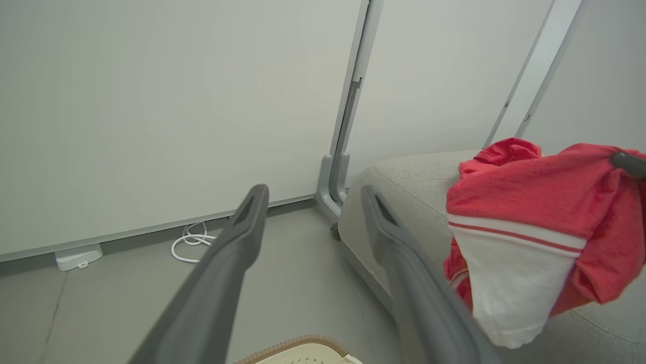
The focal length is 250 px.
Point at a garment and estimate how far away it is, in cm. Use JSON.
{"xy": [546, 211], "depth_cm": 19.2}
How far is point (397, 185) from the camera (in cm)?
53.4
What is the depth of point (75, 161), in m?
0.492
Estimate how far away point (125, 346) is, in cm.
45.9
